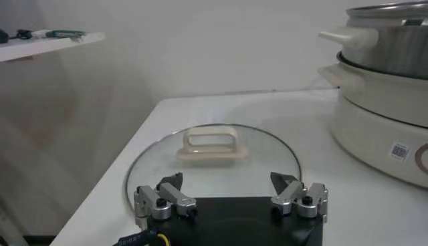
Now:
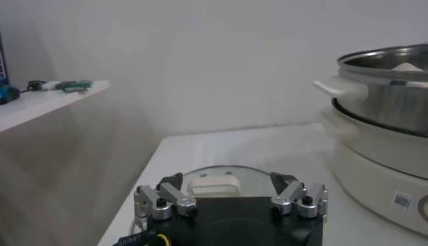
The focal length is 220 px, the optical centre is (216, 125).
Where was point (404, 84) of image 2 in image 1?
[419, 23]
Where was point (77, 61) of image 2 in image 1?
[70, 13]
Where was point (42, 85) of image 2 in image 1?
[32, 33]
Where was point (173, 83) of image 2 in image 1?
[172, 41]
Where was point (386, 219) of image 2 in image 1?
[381, 173]
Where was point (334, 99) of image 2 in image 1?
[340, 54]
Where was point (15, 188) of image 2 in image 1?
[11, 147]
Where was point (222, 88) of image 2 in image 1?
[223, 49]
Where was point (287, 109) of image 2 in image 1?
[288, 73]
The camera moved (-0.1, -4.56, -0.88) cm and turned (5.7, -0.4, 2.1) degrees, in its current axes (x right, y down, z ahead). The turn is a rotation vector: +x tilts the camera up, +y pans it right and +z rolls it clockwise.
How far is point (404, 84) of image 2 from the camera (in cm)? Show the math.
In image 1: (419, 23)
Lens distortion: small
Without the rotation = (419, 23) rotated by (-5.7, 0.4, -2.1) degrees = (410, 41)
Shift in y = 41 − 84 = -43 px
Pixels from centre = 41 − 125 = -84 px
Depth = (focal length × move down − pixels from centre × move ahead) ÷ shift = (220 × (-4.56) − (-84) × (-0.88)) ÷ (-43) = (-1003.2 − 73.92) ÷ (-43) = -1077.12 ÷ (-43) = 25.0 cm
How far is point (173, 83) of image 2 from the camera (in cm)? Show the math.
In image 1: (172, 41)
Lens distortion: small
Without the rotation = (172, 41) rotated by (-5.7, 0.4, -2.1) degrees = (172, 67)
Shift in y = 67 − 83 = -16 px
Pixels from centre = 67 − 125 = -58 px
Depth = (focal length × move down − pixels from centre × move ahead) ÷ shift = (220 × (-4.56) − (-58) × (-0.88)) ÷ (-16) = (-1003.2 − 51.04) ÷ (-16) = -1054.24 ÷ (-16) = 65.9 cm
